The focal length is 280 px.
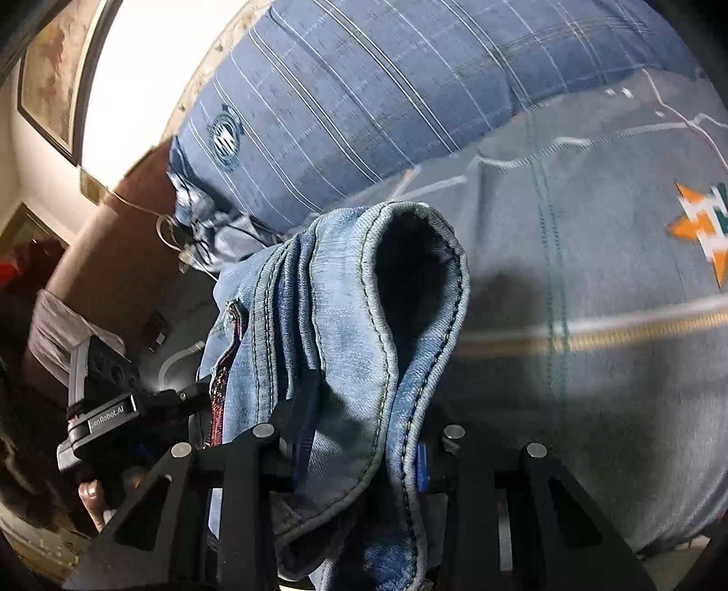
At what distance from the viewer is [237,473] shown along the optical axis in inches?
2.41

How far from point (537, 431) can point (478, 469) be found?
108 mm

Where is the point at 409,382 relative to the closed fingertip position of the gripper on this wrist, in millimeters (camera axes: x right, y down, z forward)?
(16, -10, -37)

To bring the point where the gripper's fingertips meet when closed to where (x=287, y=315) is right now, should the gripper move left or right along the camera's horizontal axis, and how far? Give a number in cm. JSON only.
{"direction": "left", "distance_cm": 3.3}

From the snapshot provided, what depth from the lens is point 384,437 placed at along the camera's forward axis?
0.090m

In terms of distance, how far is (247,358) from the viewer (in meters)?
0.131

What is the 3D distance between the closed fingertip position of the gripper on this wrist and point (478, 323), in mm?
117

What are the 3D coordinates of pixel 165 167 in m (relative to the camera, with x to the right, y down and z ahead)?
(-0.672, -0.473, 0.710)

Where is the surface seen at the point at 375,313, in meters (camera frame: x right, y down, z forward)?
(0.005, 0.003, 0.096)

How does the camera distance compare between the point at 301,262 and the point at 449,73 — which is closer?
the point at 301,262

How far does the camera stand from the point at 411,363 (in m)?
0.097

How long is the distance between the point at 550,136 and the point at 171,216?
2.911 feet

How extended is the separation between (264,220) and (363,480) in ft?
2.203

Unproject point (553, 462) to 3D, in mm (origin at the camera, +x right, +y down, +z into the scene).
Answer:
(61, 50, 62)

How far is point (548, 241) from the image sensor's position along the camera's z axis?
0.183m

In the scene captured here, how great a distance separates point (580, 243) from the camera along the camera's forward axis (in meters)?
0.161

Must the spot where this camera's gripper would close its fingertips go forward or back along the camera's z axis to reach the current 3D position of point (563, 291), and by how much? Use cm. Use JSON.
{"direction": "forward", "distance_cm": 3.0}

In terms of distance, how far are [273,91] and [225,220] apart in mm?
348

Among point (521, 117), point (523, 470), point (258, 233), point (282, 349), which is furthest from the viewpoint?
point (258, 233)

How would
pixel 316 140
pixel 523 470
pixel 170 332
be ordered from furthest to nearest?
pixel 170 332 → pixel 316 140 → pixel 523 470

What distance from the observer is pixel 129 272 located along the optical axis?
2.023ft

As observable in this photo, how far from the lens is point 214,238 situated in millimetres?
632

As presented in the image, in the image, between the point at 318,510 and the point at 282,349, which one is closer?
the point at 318,510

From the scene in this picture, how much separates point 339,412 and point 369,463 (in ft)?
0.078

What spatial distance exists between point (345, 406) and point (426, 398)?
0.033 metres

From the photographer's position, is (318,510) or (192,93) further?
(192,93)

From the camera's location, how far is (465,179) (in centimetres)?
27.8
